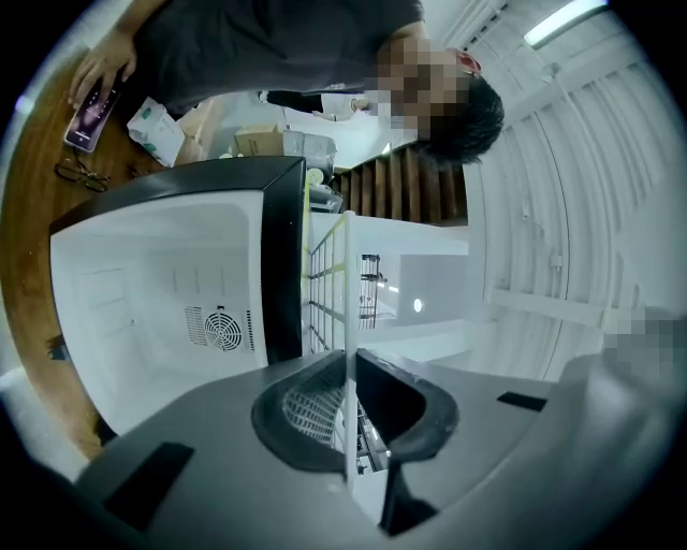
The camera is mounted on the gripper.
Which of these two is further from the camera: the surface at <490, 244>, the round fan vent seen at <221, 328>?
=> The surface at <490, 244>
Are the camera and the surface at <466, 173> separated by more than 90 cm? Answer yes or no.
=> Yes
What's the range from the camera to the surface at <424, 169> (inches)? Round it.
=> Approximately 73 in
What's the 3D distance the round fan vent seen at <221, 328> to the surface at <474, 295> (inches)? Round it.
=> Approximately 71 in
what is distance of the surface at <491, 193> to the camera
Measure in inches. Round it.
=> Approximately 45 in
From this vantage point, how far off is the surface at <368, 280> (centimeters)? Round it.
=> Approximately 649 cm
